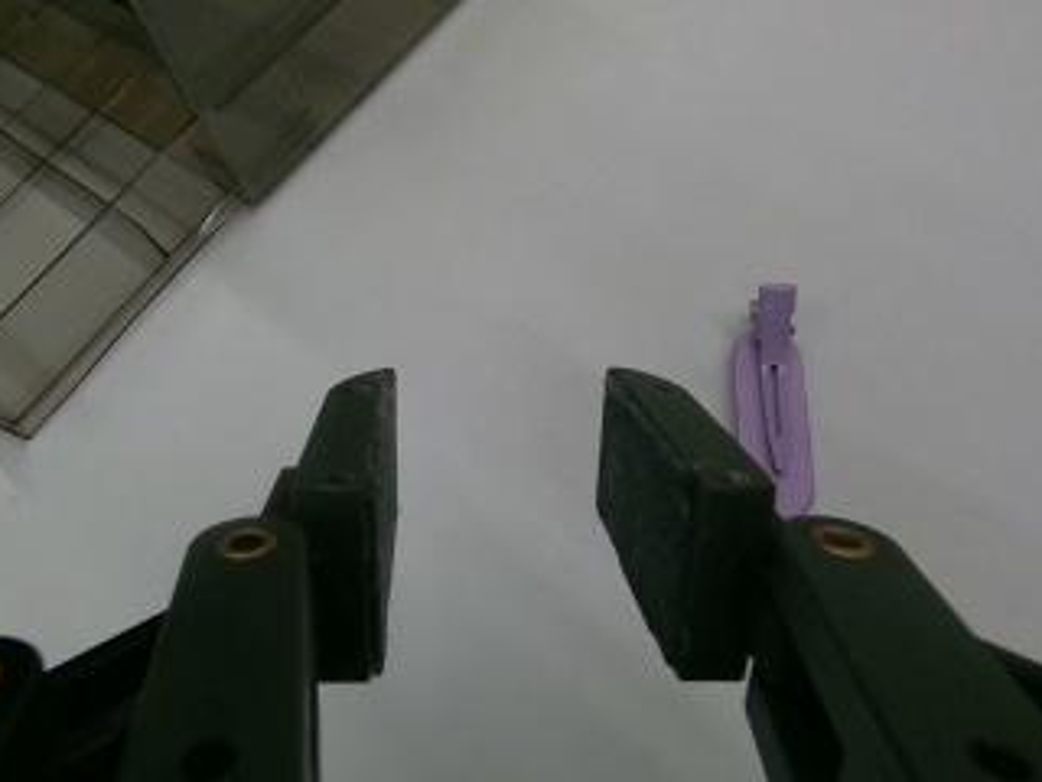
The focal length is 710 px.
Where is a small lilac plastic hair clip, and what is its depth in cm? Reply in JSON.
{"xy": [770, 382], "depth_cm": 16.5}
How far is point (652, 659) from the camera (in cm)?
14.7
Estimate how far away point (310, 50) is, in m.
0.200
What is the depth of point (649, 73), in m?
0.215
